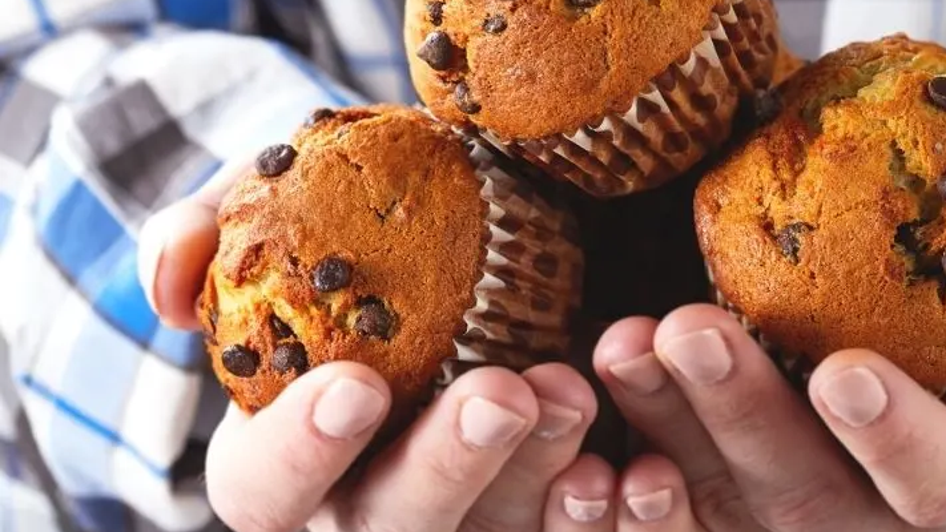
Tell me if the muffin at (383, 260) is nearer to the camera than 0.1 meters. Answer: no
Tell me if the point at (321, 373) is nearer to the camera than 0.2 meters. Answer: no
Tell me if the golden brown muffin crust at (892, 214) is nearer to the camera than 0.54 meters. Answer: yes
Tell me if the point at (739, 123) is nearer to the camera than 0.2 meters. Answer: no
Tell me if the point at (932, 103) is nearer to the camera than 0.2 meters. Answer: no
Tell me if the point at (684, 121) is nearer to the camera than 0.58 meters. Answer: yes
